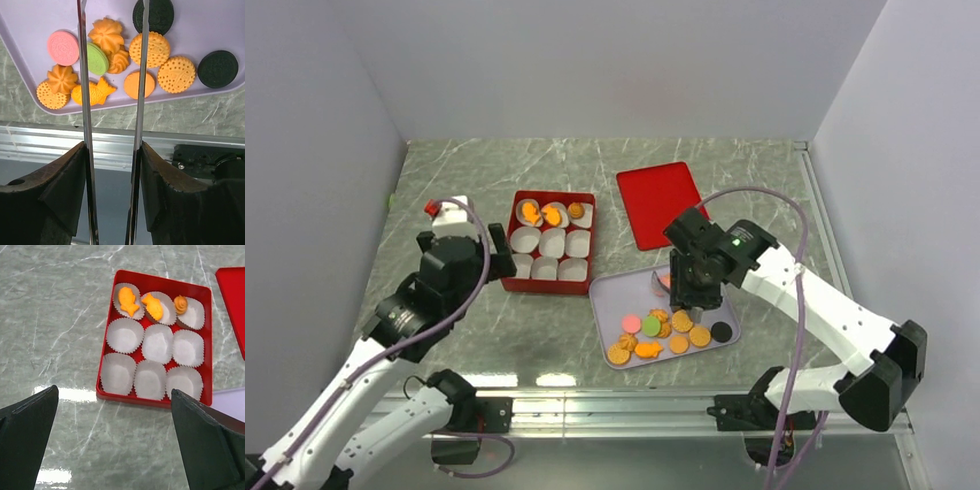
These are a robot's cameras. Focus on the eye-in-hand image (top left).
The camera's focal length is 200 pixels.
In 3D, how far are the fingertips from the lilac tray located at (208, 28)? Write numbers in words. Eighteen centimetres.
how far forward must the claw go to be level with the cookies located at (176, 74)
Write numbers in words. Thirteen centimetres.
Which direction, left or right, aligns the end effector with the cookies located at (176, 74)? Right.
